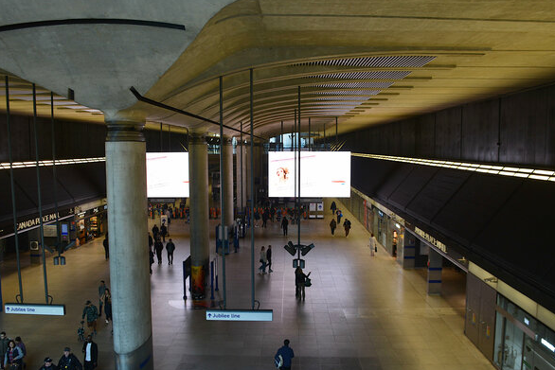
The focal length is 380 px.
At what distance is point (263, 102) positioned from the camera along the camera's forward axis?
1207 centimetres

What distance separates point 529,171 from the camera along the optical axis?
860 centimetres

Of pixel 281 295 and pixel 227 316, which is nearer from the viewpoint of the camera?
pixel 227 316

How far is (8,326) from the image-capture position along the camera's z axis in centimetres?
1064

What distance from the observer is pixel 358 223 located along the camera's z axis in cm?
2642

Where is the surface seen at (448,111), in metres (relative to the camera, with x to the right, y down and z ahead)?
(6.07, -2.63, 13.69)

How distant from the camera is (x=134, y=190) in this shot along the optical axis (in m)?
7.04

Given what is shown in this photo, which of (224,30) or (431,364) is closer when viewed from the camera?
(224,30)

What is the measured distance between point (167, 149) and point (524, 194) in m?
25.6

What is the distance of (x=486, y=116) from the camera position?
1107 cm

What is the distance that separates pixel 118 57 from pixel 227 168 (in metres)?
14.8

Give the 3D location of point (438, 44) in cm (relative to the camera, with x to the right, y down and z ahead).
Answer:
(271, -235, 645)

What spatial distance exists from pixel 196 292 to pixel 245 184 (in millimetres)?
19540

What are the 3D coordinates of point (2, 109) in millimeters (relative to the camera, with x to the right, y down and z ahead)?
(-9799, -2698, 13442)

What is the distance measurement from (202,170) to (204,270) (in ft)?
12.0

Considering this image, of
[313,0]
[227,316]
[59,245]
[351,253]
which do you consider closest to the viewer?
[313,0]

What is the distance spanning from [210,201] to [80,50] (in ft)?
99.1

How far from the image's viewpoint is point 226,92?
31.6ft

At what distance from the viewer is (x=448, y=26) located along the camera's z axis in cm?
543

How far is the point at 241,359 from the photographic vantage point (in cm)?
881

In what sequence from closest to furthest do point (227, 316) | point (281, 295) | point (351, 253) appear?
point (227, 316), point (281, 295), point (351, 253)

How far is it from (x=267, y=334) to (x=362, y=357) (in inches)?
98.9

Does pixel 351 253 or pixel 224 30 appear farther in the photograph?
pixel 351 253
